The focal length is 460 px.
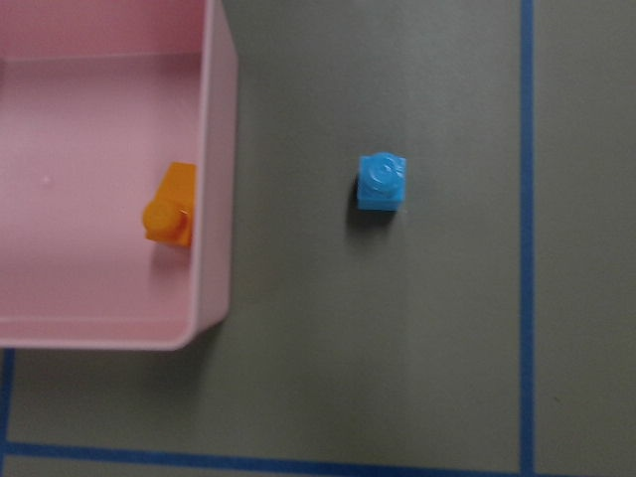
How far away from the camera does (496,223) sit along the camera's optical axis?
34.4 centimetres

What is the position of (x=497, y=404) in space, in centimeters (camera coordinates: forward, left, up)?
(32.7, -12.7, -12.0)

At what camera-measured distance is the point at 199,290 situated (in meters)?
0.26

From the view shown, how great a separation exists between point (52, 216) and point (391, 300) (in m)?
0.27

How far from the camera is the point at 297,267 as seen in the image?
348mm

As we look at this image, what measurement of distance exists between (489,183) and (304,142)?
0.14 meters

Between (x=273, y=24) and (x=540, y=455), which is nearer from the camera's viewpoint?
(x=540, y=455)

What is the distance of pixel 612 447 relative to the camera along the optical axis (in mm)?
318

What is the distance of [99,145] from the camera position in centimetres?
37.0

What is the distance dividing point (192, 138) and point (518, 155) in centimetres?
25.3

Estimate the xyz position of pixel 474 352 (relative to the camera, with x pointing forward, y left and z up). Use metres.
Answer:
(0.332, -0.112, -0.083)

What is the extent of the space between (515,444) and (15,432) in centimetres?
36.8

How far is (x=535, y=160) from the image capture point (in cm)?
34.8

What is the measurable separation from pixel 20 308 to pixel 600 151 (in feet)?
1.51

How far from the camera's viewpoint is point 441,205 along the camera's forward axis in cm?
34.8

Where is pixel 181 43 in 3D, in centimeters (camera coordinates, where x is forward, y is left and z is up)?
(37.2, 11.2, 15.7)

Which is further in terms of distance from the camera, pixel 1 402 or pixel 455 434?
pixel 1 402

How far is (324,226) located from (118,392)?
19.8 cm

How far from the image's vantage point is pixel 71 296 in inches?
13.94

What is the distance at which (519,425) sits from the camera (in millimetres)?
324

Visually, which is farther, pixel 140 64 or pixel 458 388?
pixel 140 64
